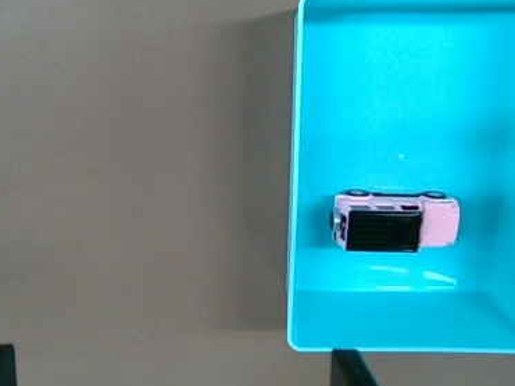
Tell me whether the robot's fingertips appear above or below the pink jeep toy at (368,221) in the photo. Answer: Below
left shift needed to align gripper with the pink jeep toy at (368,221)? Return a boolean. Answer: False
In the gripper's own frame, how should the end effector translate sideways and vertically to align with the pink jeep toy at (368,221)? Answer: Right: 6.4 inches, then down: 1.4 inches
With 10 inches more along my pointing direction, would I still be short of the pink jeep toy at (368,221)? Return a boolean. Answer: True
